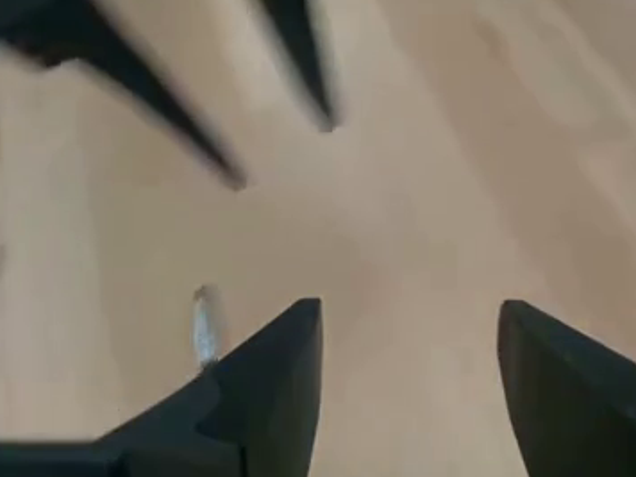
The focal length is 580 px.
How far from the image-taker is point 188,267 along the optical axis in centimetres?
28.4

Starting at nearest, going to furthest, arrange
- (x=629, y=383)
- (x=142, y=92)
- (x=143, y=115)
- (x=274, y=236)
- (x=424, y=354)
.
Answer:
(x=629, y=383) → (x=142, y=92) → (x=424, y=354) → (x=274, y=236) → (x=143, y=115)

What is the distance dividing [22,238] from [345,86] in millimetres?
190

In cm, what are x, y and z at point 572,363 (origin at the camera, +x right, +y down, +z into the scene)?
(3.4, 1.7, 7.6)

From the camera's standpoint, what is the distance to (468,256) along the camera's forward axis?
261mm

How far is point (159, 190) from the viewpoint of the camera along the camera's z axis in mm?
310

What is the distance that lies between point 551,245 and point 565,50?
12.5cm

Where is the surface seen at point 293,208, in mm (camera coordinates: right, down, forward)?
(-12, -15, 290)

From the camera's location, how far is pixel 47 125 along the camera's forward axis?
0.35 metres

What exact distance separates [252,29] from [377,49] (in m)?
0.08

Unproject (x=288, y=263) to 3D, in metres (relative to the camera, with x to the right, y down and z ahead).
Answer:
(-0.013, 0.012, 0.275)

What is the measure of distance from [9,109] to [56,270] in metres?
0.13

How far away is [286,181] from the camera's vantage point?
29.8 centimetres

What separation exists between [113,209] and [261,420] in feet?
0.88

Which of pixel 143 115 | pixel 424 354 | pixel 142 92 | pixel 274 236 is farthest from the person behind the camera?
pixel 143 115

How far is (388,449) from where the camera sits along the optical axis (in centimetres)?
22.6

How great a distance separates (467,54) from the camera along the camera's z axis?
322mm

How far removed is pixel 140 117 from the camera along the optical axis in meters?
0.34

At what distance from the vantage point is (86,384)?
0.26m

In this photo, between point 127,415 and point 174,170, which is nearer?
point 127,415

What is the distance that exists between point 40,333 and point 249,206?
0.375ft

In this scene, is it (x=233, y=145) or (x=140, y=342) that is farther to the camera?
(x=233, y=145)
